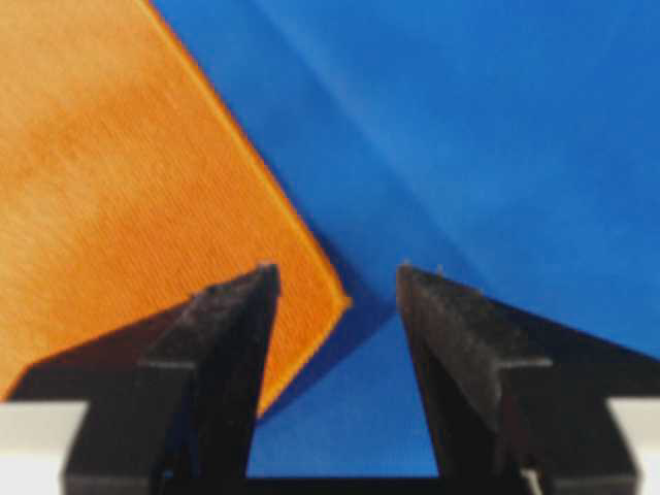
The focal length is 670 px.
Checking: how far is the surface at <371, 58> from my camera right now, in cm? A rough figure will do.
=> About 28 cm.
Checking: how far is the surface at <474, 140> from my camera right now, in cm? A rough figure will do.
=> About 26 cm.
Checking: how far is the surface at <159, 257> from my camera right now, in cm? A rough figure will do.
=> About 25 cm.
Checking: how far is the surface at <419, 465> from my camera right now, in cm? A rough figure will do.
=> About 23 cm.
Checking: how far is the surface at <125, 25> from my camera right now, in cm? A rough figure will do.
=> About 29 cm.
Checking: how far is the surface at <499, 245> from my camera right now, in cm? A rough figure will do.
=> About 25 cm.
